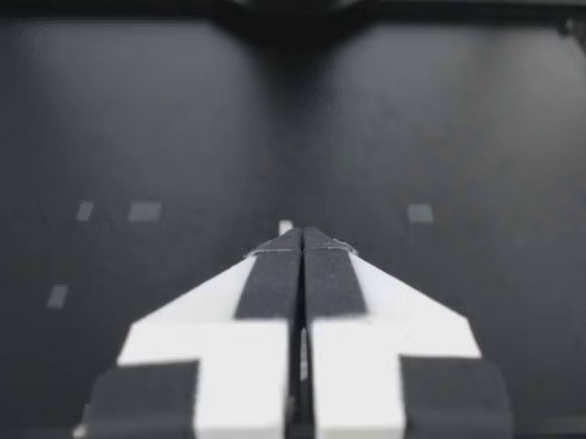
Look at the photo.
Operator: How distant is the surface at column 46, row 65 from the surface at column 57, row 179?
Robot: About 179 millimetres
Operator: Which is the more faraway one, the surface at column 477, row 60 or the surface at column 350, row 170?
Robot: The surface at column 477, row 60
Operator: How far off is the surface at column 439, row 39 from whoever took this picture?
Robot: About 637 millimetres
Operator: Report the depth value at the surface at column 273, row 167.
Robot: About 490 millimetres
Operator: Does the surface at column 256, row 100 sit beyond the 300 millimetres mark from the camera?
Robot: Yes
Operator: dist the surface at column 273, row 167 to the surface at column 256, row 100?
Robot: About 98 millimetres
